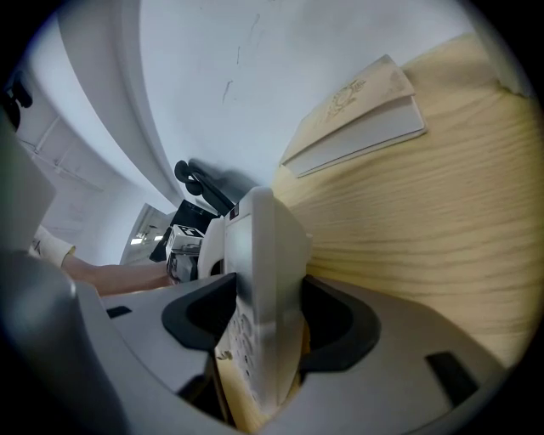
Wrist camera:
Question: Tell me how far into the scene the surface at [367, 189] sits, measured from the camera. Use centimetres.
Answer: 10.8 centimetres

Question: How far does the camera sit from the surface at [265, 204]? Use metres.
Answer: 0.080 metres

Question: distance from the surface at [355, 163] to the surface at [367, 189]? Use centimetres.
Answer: 4.2 centimetres

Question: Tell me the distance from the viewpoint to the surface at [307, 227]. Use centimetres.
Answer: 16.9 centimetres

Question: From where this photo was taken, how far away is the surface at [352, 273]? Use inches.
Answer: 3.6 inches

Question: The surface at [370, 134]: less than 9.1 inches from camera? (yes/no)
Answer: yes

